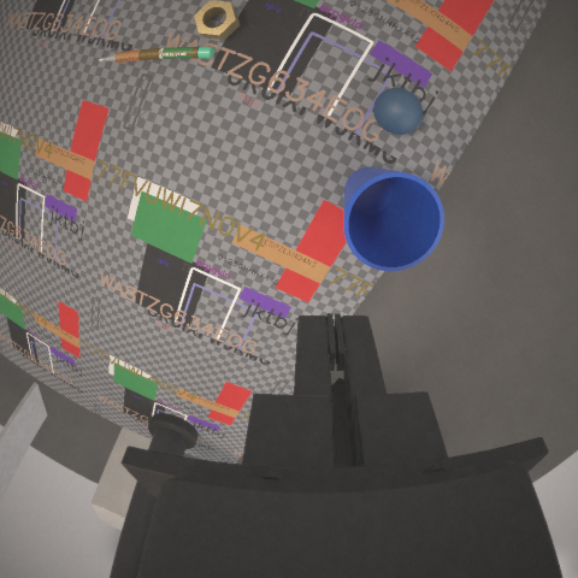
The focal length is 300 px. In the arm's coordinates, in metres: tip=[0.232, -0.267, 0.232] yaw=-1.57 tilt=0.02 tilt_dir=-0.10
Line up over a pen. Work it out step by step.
Pen: at (161, 54)
Spot straight below the gripper: (320, 207)
Error right in the picture ~ -0.138 m
Error up in the picture ~ 0.150 m
Picture right, in the arm's axes = (cos(yaw), sin(yaw)) = (cos(-1.57), sin(-1.57)) = (0.001, -1.000)
Picture up, in the arm's axes = (-sin(yaw), cos(yaw)) = (1.000, 0.001)
Move = error right * picture right + error up * picture up = -0.138 * (0.001, -1.000) + 0.150 * (1.000, 0.001) = (0.150, 0.138) m
New position = tip + move = (0.232, -0.267) + (0.150, 0.138) = (0.382, -0.129) m
Length of the move = sqrt(0.150**2 + 0.138**2) = 0.204 m
Lined up before moving (within 0.02 m)? 0.204 >= 0.02, so no
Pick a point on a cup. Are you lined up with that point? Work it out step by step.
Cup: at (390, 218)
Spot straight below the gripper: (320, 207)
Error right in the picture ~ 0.059 m
Error up in the picture ~ -0.001 m
Picture right, in the arm's axes = (cos(yaw), sin(yaw)) = (cos(-1.57), sin(-1.57)) = (0.001, -1.000)
Picture up, in the arm's axes = (-sin(yaw), cos(yaw)) = (1.000, 0.001)
Move = error right * picture right + error up * picture up = 0.059 * (0.001, -1.000) + (-0.001) * (1.000, 0.001) = (-0.001, -0.059) m
New position = tip + move = (0.232, -0.267) + (-0.001, -0.059) = (0.231, -0.326) m
Length of the move = sqrt((-0.001)**2 + (-0.059)**2) = 0.059 m
Lined up (within 0.02 m)? 0.059 >= 0.02, so no
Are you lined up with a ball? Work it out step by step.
Ball: at (397, 111)
Spot straight below the gripper: (320, 207)
Error right in the picture ~ 0.054 m
Error up in the picture ~ 0.089 m
Picture right, in the arm's axes = (cos(yaw), sin(yaw)) = (cos(-1.57), sin(-1.57)) = (0.001, -1.000)
Picture up, in the arm's axes = (-sin(yaw), cos(yaw)) = (1.000, 0.001)
Move = error right * picture right + error up * picture up = 0.054 * (0.001, -1.000) + 0.089 * (1.000, 0.001) = (0.089, -0.054) m
New position = tip + move = (0.232, -0.267) + (0.089, -0.054) = (0.321, -0.321) m
Length of the move = sqrt(0.089**2 + (-0.054)**2) = 0.104 m
Lined up (within 0.02 m)? 0.104 >= 0.02, so no
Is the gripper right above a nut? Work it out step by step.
Nut: at (213, 11)
Spot straight below the gripper: (320, 207)
Error right in the picture ~ -0.092 m
Error up in the picture ~ 0.184 m
Picture right, in the arm's axes = (cos(yaw), sin(yaw)) = (cos(-1.57), sin(-1.57)) = (0.001, -1.000)
Picture up, in the arm's axes = (-sin(yaw), cos(yaw)) = (1.000, 0.001)
Move = error right * picture right + error up * picture up = -0.092 * (0.001, -1.000) + 0.184 * (1.000, 0.001) = (0.184, 0.092) m
New position = tip + move = (0.232, -0.267) + (0.184, 0.092) = (0.416, -0.175) m
Length of the move = sqrt(0.184**2 + 0.092**2) = 0.206 m
Lined up (within 0.02 m)? 0.206 >= 0.02, so no
